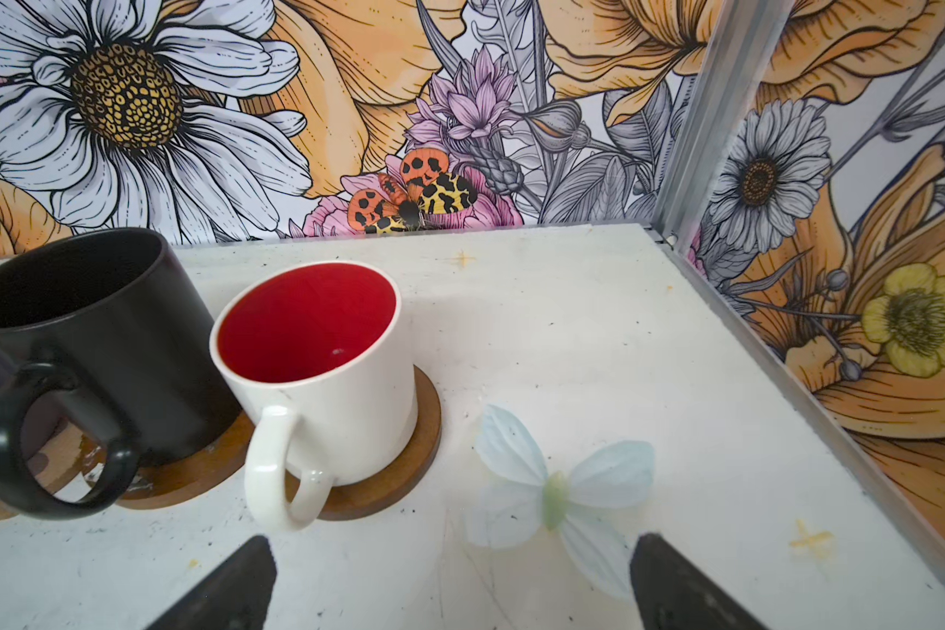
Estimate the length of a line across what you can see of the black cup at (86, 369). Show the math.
True size ≈ 12.6 cm
Edge pixels: (48, 244), (124, 492)
Size in pixels = sqrt((124 - 48)^2 + (492 - 244)^2) = 259 px
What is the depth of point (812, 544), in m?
0.18
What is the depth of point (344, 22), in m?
0.32
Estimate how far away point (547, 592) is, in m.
0.17
